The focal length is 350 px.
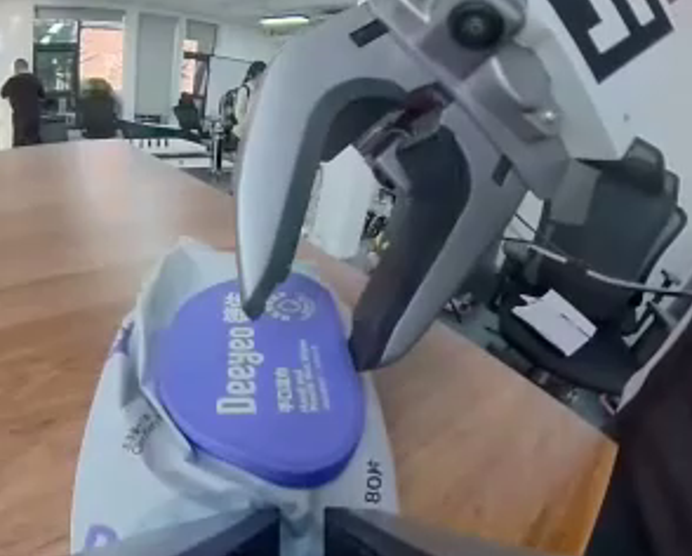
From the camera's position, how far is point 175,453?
0.329ft

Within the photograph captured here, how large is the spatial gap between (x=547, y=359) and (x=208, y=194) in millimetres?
1039

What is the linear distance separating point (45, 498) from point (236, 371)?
86mm

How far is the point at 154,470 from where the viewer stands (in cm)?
9.4

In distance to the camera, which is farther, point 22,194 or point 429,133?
point 22,194

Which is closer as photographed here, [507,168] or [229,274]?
[507,168]

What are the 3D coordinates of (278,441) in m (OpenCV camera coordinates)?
(-0.022, 0.056, 0.111)

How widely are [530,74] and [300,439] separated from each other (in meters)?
0.159

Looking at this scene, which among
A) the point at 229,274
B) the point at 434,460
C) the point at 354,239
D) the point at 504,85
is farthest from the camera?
the point at 354,239

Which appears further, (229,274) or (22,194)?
(22,194)

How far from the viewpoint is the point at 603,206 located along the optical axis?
1.288 m

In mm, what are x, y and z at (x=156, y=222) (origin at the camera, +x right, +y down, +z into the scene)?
(-188, -60, 328)

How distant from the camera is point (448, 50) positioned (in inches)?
4.76

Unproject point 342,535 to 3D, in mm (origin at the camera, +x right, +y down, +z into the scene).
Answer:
(1, 74, 87)

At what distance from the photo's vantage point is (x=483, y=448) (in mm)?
161

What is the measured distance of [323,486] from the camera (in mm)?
108

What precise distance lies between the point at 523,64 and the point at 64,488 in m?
0.228

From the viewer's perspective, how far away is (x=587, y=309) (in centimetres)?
121.1

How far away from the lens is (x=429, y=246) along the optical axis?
14.0 cm

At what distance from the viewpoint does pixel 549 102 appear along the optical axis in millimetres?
129

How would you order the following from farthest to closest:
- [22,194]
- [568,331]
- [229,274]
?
[568,331], [22,194], [229,274]

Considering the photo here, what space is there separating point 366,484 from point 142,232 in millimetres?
294

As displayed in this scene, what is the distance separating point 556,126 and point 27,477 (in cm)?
24.6
